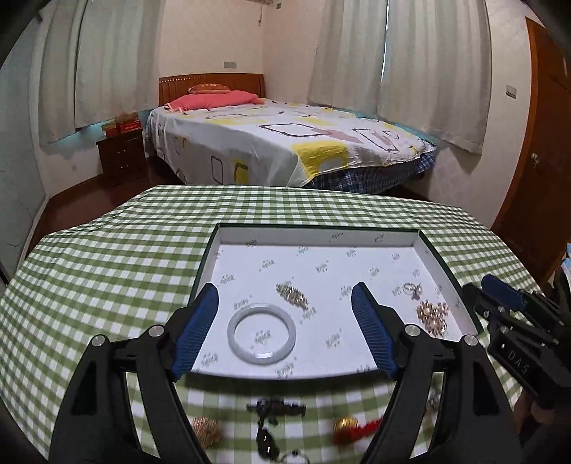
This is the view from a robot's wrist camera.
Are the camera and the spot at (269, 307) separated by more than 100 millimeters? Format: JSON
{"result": true}
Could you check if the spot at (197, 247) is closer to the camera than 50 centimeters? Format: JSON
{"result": true}
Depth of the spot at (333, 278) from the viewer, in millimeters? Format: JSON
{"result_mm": 279}
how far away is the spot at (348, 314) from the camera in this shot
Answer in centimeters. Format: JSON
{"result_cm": 23.4}
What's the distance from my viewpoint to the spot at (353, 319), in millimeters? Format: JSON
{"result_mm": 227}
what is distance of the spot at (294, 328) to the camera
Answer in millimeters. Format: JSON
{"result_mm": 210}
